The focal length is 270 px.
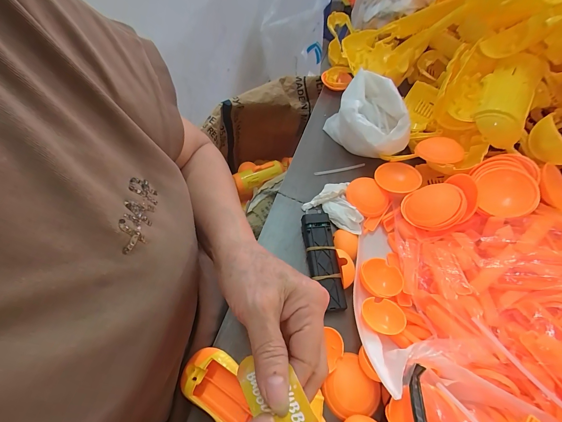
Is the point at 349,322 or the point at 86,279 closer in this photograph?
the point at 86,279

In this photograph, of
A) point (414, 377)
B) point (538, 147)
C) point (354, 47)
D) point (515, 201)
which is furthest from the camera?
point (354, 47)

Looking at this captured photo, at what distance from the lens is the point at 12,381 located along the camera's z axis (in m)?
0.12

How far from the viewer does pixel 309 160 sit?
0.40m

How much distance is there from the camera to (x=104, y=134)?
0.17m

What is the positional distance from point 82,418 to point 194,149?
247 mm

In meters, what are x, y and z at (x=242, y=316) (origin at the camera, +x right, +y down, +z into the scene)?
(-0.024, 0.065, 0.164)

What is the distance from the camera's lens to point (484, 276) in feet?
0.85

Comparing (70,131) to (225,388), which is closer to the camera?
(70,131)

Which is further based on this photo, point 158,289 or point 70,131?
point 158,289

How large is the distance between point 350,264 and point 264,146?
0.61 meters

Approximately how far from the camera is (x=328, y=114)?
440 millimetres

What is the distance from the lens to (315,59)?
1372 millimetres

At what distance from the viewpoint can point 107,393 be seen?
152 mm

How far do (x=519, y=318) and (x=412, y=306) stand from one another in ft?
0.29

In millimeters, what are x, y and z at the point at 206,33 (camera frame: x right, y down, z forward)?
(-252, -600, 905)

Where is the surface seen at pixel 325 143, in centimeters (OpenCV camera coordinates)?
(7.0, -10.6, 41.8)

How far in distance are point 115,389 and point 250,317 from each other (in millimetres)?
88

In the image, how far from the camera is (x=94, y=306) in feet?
0.48

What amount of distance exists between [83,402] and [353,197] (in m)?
0.30

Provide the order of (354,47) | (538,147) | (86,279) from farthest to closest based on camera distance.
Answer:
(354,47) > (538,147) > (86,279)

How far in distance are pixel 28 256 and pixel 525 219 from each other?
1.284ft

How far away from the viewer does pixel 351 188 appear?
347mm
